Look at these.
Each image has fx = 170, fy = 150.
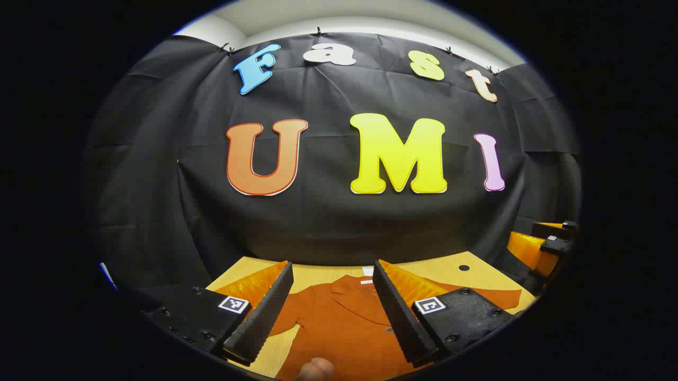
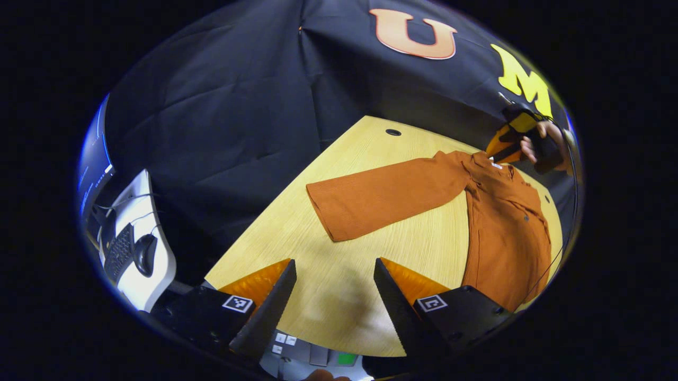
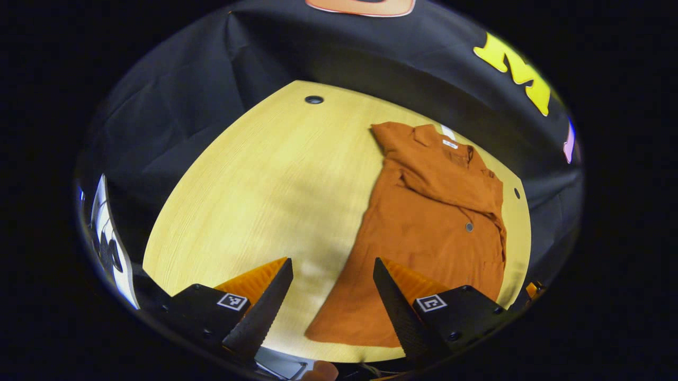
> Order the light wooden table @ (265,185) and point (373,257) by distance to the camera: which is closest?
point (373,257)
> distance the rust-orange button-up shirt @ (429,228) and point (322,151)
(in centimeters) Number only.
27.1
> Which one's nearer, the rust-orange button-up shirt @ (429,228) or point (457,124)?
rust-orange button-up shirt @ (429,228)
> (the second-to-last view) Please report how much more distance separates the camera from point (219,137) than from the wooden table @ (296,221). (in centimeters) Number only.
22.2
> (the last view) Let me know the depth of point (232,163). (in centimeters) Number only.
29.5
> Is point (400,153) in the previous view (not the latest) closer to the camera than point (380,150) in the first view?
Yes
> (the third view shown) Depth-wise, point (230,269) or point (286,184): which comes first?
point (230,269)
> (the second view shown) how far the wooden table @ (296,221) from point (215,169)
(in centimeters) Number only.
53.2
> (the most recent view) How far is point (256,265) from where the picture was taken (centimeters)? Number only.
21.9
